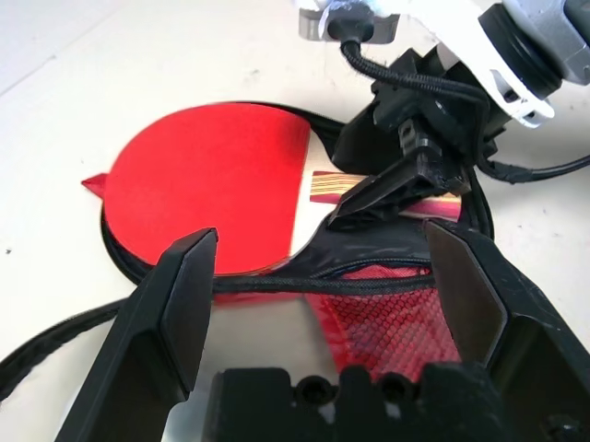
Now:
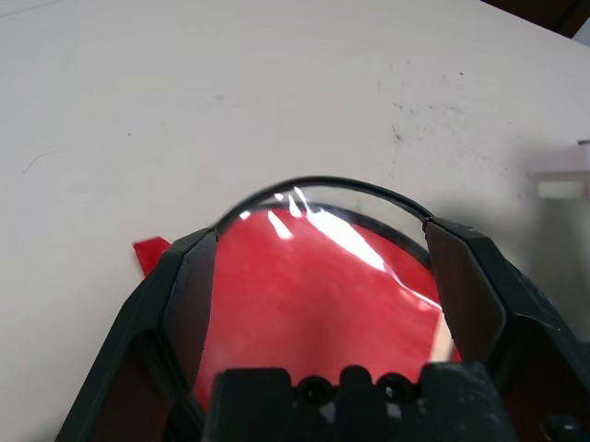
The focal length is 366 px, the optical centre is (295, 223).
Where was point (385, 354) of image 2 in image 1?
hidden
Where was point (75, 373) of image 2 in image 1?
hidden
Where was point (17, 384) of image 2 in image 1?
hidden
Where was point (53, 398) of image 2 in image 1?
hidden
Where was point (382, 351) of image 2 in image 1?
hidden
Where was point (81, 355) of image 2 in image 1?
hidden
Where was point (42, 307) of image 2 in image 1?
hidden
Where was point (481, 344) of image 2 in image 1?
on the gripper
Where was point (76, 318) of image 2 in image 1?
hidden
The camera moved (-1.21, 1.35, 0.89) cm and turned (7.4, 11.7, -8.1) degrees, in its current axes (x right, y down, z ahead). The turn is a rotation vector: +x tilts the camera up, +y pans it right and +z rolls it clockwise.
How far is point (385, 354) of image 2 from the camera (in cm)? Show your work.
In image 1: hidden, so can't triangulate
Depth ≈ 19.7 cm
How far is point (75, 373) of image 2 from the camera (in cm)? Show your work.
In image 1: hidden, so can't triangulate
Depth ≈ 17.8 cm
